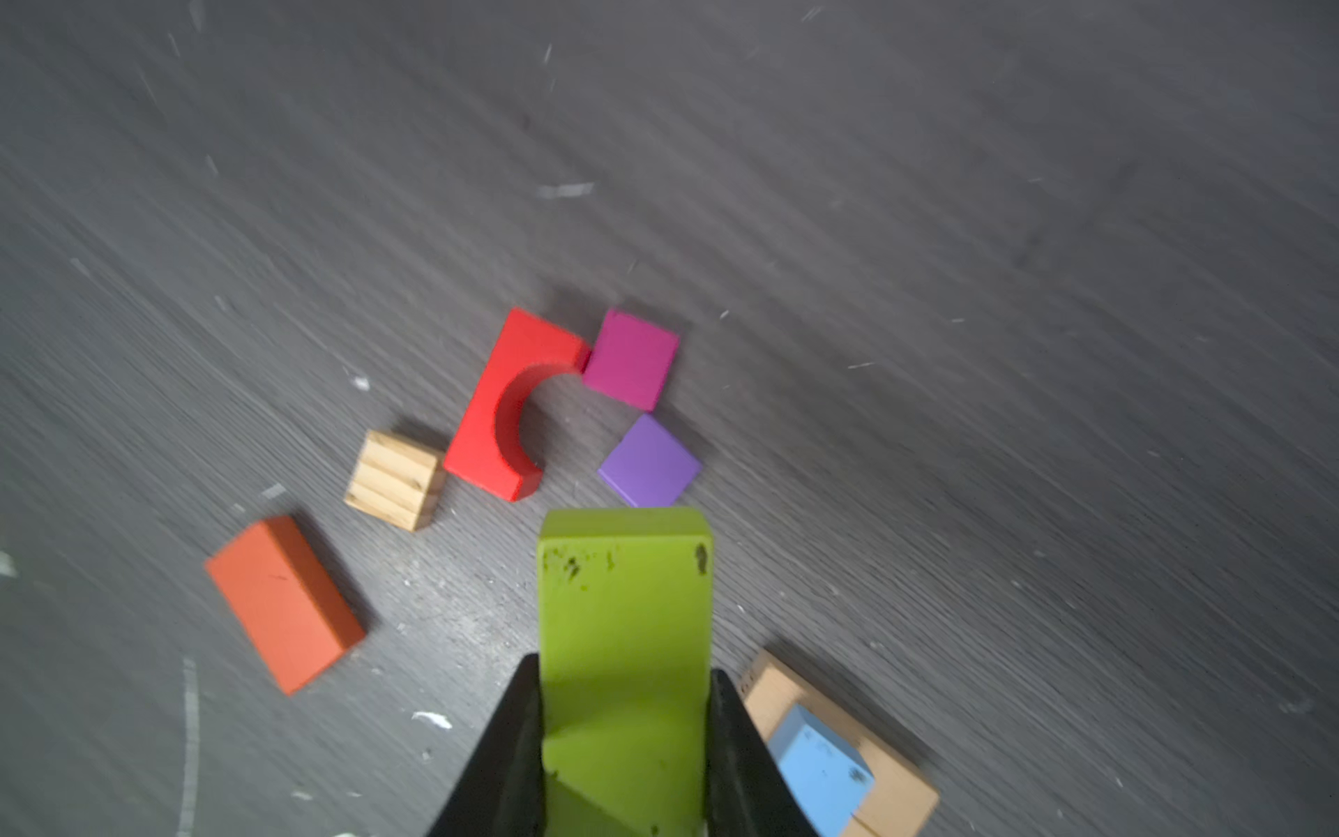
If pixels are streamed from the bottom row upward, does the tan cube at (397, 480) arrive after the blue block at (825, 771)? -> yes
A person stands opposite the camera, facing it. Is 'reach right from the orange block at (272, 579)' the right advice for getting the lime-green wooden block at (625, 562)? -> no
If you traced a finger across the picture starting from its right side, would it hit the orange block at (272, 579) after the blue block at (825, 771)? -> yes
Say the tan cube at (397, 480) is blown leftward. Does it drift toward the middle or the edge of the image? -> the edge
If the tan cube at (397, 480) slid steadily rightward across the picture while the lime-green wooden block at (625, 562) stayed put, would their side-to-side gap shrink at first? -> yes
